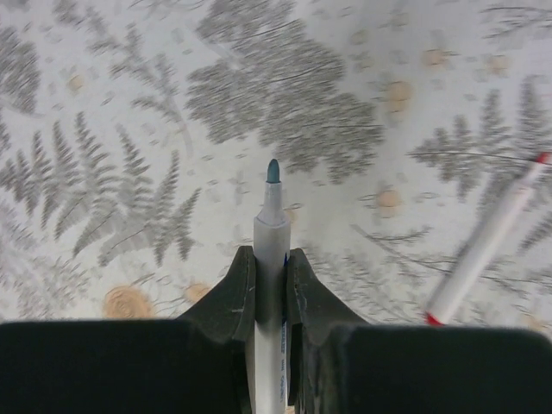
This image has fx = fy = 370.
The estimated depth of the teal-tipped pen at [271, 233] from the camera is one hundred twenty-eight millimetres.
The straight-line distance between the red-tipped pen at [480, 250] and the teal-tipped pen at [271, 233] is one hundred forty-three millimetres.
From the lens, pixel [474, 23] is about one hundred ninety-four millimetres away.
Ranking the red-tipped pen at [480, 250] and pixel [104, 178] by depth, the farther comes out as pixel [104, 178].
